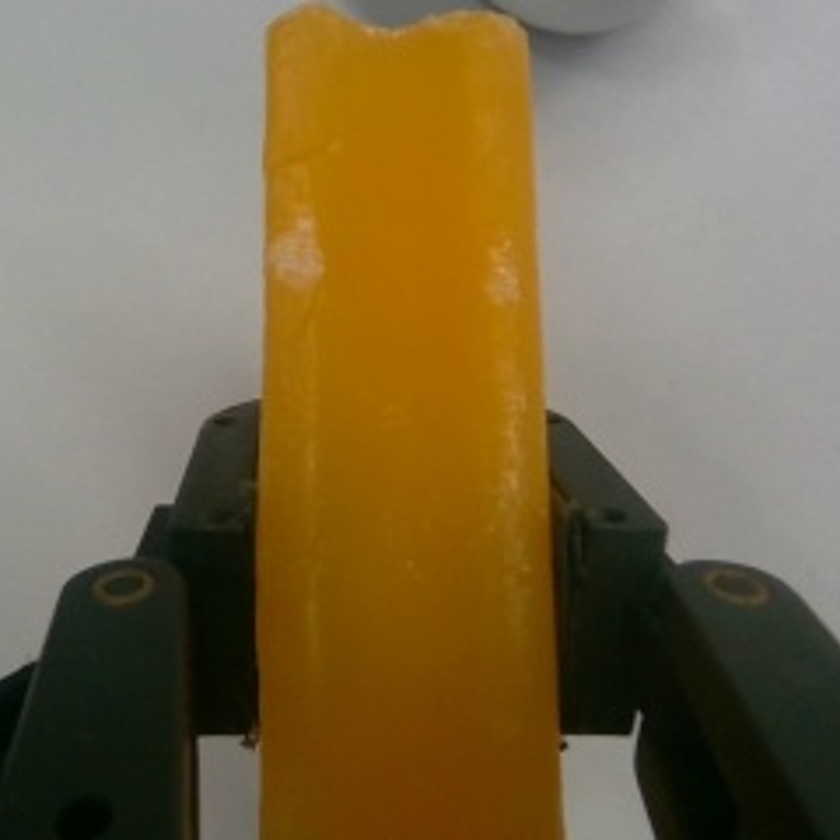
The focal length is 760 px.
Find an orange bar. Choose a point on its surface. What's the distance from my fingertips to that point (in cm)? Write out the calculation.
Where the fingertips would meet: pixel (377, 463), depth ≈ 11.2 cm
Orange bar: pixel (404, 523), depth ≈ 7.8 cm
Ahead = object depth - fingertip depth = 7.8 - 11.2 = -3.4 cm
Right of the fingertips ≈ 0.0 cm
Down from the fingertips ≈ 0.4 cm
Straight-line distance = √(ahead² + right² + down²) = √((-3.4)² + 0.0² + 0.4²) = 3.4 cm
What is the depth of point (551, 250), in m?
0.214
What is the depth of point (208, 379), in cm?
20.4
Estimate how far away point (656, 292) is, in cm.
21.0
